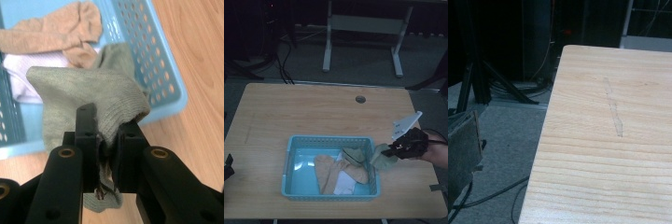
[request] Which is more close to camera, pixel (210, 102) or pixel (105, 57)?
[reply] Pixel (105, 57).
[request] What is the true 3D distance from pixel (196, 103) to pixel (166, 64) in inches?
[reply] 4.4 inches.
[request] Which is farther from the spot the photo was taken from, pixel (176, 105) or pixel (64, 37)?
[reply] Pixel (64, 37).
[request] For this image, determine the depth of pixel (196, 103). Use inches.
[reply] 12.4 inches.
